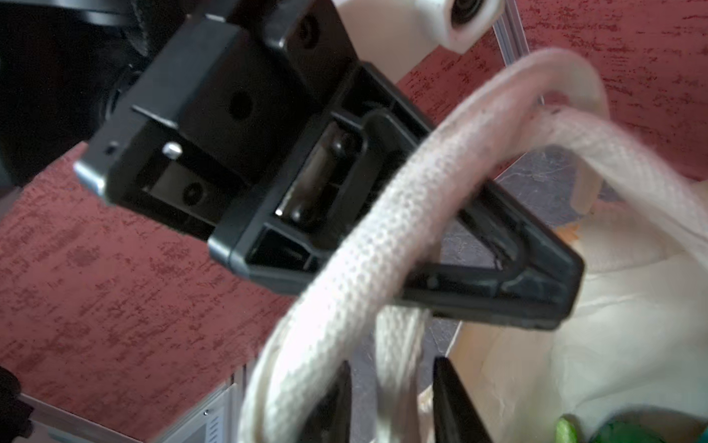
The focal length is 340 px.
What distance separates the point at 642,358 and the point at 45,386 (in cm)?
82.7

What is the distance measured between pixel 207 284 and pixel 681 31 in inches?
29.76

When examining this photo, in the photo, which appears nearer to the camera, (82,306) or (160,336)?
(82,306)

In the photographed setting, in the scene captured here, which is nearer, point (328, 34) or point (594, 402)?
point (328, 34)

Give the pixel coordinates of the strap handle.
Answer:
(380, 228)

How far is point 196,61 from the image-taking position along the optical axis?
78mm

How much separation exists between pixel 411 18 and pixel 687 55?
0.444m

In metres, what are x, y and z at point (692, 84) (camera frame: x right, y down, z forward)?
(0.413, -0.155, 0.358)

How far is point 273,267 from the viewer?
0.089 m

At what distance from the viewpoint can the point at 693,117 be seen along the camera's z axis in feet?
1.257

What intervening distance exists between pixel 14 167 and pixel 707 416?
1.376 ft

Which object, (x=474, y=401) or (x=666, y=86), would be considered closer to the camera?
(x=474, y=401)

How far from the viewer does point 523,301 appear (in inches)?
3.06

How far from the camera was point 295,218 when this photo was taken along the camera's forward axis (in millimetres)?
91

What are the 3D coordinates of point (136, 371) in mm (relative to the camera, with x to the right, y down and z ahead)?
(-382, 245, 670)

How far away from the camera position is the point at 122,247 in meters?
0.564

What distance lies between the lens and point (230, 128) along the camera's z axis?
0.274 ft

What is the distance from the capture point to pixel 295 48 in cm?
8.0
